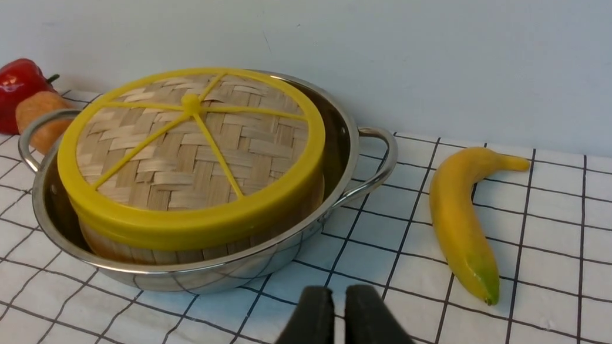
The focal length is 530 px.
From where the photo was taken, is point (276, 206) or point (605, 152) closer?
point (276, 206)

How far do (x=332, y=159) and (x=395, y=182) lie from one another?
8.7cm

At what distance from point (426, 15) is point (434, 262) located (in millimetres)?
233

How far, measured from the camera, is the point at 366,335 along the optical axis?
0.299ft

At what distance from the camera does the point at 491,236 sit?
462 millimetres

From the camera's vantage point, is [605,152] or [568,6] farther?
[605,152]

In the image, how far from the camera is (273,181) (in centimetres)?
41.4

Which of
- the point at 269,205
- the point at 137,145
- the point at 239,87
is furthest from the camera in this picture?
the point at 239,87

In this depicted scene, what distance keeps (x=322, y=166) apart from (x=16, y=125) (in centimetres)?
40.0

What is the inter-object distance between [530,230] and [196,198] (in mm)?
288

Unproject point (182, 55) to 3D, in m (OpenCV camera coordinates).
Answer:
(-0.143, -0.136, 0.630)

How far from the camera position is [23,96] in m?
0.623

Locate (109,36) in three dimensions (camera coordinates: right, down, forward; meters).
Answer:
(-0.233, -0.161, 0.647)

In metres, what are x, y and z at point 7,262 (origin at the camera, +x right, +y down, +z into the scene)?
(-0.268, 0.082, 0.487)

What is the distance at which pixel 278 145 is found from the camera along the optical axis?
0.441 metres

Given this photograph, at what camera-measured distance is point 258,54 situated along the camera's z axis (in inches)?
23.48

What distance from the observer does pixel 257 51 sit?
59.4 centimetres

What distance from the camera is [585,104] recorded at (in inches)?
20.01

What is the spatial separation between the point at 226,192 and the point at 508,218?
256mm

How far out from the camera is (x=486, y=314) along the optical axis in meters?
0.403

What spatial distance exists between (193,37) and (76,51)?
6.88 inches

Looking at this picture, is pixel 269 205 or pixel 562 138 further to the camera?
pixel 562 138

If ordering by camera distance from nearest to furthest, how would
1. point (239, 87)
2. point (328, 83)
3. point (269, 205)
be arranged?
1. point (269, 205)
2. point (239, 87)
3. point (328, 83)
